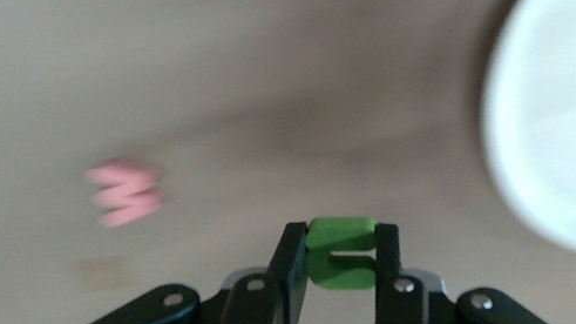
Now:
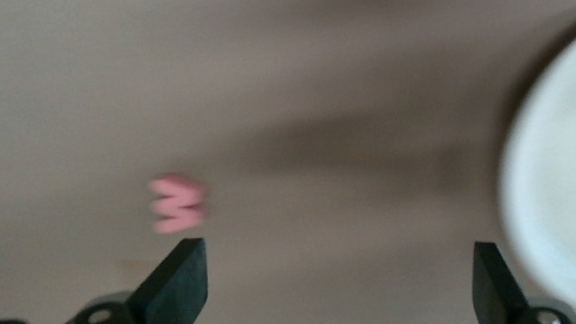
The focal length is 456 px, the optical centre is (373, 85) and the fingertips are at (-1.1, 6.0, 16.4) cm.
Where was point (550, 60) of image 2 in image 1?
out of view
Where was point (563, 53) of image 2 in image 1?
out of view
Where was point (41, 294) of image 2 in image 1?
out of view
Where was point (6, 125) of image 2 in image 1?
out of view
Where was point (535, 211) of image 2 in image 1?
[521, 154]
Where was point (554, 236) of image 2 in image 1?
[543, 177]
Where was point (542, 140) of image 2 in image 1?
[521, 75]
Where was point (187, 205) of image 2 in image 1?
[138, 191]
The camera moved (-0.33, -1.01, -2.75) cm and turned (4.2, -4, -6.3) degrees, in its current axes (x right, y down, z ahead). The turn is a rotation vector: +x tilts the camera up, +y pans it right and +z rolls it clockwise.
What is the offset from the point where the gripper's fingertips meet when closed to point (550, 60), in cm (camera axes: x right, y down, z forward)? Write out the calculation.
Same point in image 1: out of view, so can't triangulate
Depth by eye ≈ 24.4 cm
Right of the camera = (x − centre x) × depth / focal length = (550 − 373) × 24.4 / 456 = 9.5 cm
Down from the camera = (y − centre y) × depth / focal length = (60 − 85) × 24.4 / 456 = -1.3 cm
From the fingertips = (right, down, depth) − fingertips = (9.5, -1.3, 24.4) − (-1.1, 6.0, 16.4) = (10.6, -7.3, 8.0) cm
If I closed now, would that point be between the fingertips? no
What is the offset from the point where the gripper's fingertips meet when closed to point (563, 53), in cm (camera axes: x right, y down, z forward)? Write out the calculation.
Same point in image 1: out of view, so can't triangulate
Depth by eye ≈ 24.2 cm
Right of the camera = (x − centre x) × depth / focal length = (563 − 373) × 24.2 / 456 = 10.1 cm
Down from the camera = (y − centre y) × depth / focal length = (53 − 85) × 24.2 / 456 = -1.7 cm
From the fingertips = (right, down, depth) − fingertips = (10.1, -1.7, 24.2) − (-1.1, 6.0, 16.4) = (11.2, -7.7, 7.8) cm
If I closed now, would that point be between the fingertips? no
